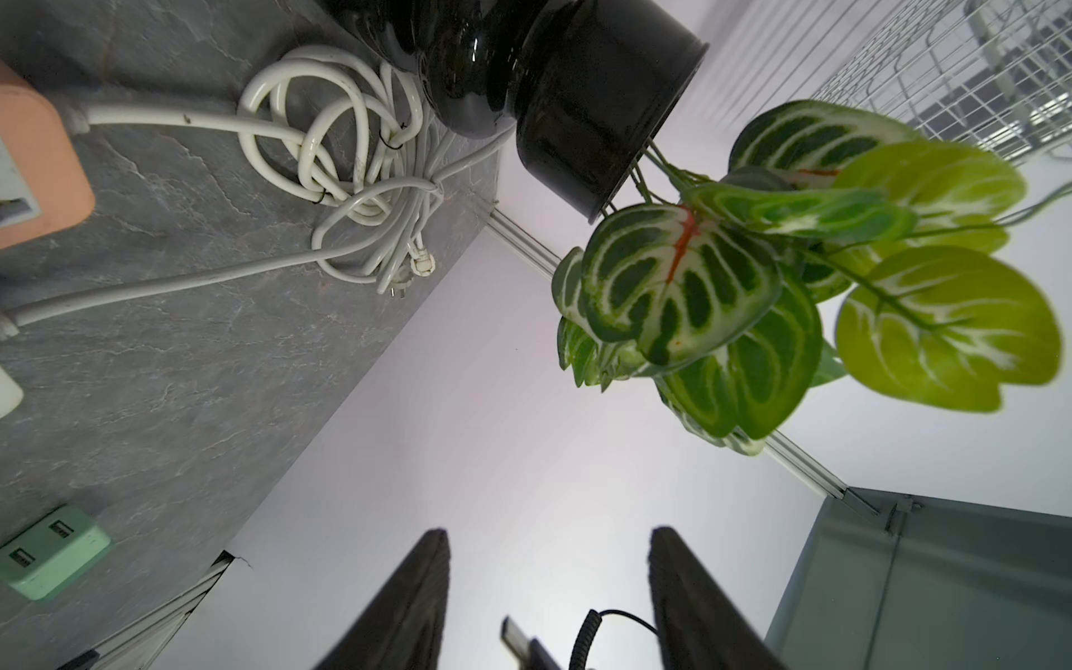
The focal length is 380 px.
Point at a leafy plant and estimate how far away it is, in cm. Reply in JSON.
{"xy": [846, 203], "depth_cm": 8.2}
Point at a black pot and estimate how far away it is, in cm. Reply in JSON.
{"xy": [586, 68], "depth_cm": 15.3}
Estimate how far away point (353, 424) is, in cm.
67.7
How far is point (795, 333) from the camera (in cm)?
11.1
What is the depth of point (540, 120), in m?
0.17
